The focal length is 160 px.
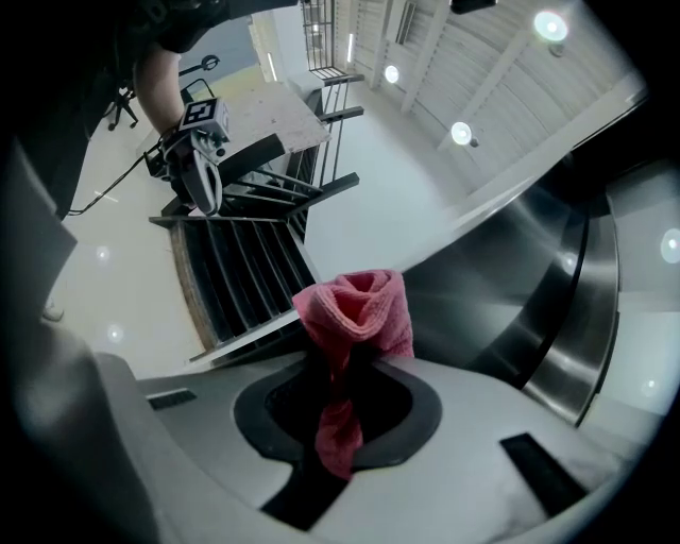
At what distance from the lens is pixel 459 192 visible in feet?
11.133

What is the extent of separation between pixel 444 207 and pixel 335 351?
4.374 metres

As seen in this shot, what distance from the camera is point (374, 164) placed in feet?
10.929

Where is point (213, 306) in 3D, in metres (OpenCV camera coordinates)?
(-1.026, 0.328, 1.058)

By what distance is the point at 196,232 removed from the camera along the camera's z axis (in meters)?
1.168

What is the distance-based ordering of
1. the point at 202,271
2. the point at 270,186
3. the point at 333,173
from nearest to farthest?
the point at 202,271 → the point at 270,186 → the point at 333,173

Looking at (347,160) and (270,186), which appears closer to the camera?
(270,186)

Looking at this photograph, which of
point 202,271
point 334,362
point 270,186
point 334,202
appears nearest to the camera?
point 334,362

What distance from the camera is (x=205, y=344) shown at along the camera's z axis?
0.911 meters

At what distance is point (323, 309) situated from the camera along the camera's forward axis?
0.091m

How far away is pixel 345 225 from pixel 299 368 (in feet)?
10.708

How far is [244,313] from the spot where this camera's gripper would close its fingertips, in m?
1.434

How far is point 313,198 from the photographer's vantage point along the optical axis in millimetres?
2089

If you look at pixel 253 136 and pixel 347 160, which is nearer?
pixel 253 136

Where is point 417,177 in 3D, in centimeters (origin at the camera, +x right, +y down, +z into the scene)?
(186.4, -214.3, 337.0)

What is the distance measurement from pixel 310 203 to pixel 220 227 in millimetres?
1214

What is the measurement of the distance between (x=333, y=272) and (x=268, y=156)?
2.323m

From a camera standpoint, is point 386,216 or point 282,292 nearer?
point 282,292

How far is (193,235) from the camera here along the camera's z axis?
1127mm

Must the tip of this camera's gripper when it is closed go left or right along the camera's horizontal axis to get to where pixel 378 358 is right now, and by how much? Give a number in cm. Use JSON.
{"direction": "right", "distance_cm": 2.9}

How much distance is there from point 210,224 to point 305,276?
4.081 feet

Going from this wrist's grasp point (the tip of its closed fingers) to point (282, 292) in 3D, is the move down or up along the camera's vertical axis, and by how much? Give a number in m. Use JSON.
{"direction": "down", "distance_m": 0.234}

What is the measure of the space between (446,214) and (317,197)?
10.355 ft

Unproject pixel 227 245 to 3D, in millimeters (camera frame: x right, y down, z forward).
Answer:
(-1142, -201, 1411)

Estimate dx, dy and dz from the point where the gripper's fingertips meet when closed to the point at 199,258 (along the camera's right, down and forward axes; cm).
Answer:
(-121.4, -11.4, 100.1)

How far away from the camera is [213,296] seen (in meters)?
1.102

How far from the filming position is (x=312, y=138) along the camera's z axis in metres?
1.288
